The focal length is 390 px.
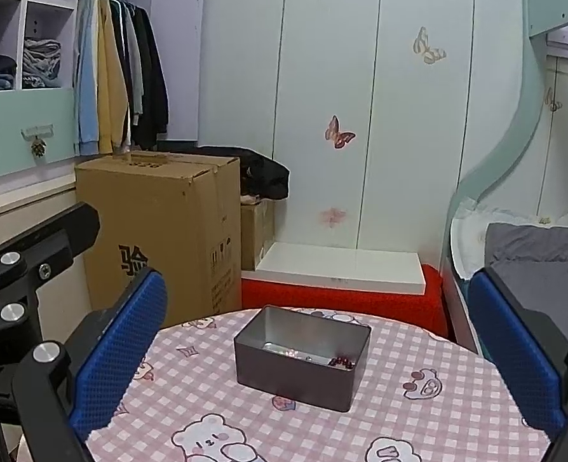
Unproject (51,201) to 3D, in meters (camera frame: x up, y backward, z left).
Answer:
(0.058, -1.019, 0.690)

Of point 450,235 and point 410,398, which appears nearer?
point 410,398

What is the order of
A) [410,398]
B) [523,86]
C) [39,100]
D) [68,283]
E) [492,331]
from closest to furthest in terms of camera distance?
1. [492,331]
2. [410,398]
3. [39,100]
4. [68,283]
5. [523,86]

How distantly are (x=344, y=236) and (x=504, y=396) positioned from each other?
1287 mm

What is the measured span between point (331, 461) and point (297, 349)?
0.19 meters

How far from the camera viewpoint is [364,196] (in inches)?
63.22

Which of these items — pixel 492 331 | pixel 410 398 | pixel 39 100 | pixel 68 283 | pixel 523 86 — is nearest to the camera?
pixel 492 331

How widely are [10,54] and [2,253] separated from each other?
45.86 inches

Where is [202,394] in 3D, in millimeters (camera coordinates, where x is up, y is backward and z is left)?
(-198, -438, 98)

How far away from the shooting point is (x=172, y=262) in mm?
1072

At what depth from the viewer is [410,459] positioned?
13.40 inches

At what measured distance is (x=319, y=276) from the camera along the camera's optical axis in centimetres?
142.9

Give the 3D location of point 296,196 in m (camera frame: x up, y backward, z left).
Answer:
(0.146, -1.670, -0.052)

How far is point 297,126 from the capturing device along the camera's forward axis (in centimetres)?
157.2

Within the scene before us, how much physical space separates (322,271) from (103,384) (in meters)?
1.42

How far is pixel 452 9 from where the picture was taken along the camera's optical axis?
1.27 metres

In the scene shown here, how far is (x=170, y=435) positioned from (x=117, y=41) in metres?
1.31

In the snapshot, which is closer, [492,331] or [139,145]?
[492,331]

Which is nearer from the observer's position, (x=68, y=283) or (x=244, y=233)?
(x=68, y=283)

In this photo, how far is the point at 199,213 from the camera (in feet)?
3.33

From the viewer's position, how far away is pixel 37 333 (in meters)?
0.09

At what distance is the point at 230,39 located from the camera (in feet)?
4.94

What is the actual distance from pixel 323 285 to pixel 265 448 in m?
1.08
